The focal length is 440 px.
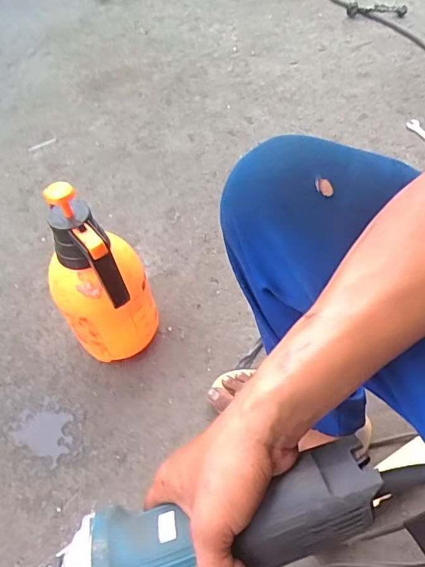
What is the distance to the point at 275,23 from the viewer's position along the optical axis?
4.326ft

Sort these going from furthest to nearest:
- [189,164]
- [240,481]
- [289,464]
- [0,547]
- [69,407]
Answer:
1. [189,164]
2. [69,407]
3. [0,547]
4. [289,464]
5. [240,481]

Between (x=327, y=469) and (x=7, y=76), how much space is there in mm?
1150

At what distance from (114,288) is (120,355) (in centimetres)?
18.7

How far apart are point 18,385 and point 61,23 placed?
1.024 metres

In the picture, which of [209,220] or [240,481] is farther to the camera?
[209,220]

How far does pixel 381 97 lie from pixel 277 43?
33.2cm

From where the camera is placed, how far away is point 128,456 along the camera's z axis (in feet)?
2.142

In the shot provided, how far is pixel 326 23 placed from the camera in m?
1.299

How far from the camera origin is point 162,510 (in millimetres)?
300

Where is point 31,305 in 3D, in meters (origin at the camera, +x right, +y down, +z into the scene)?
(-0.322, 0.040, 0.786)

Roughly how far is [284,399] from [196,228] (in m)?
0.656

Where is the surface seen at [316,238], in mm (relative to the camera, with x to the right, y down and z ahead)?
(77, -33, 326)

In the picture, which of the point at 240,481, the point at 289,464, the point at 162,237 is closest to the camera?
the point at 240,481

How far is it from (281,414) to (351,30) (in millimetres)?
1365

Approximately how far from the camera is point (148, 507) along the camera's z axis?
314 millimetres

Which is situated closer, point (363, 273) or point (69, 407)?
point (363, 273)

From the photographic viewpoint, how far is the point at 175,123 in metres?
1.063

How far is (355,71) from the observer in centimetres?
120.6

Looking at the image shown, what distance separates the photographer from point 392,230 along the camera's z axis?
0.917ft

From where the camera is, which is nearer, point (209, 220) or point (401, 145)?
point (209, 220)

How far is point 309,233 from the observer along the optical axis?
0.326 meters

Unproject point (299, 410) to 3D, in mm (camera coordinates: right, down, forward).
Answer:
(54, 79, 274)
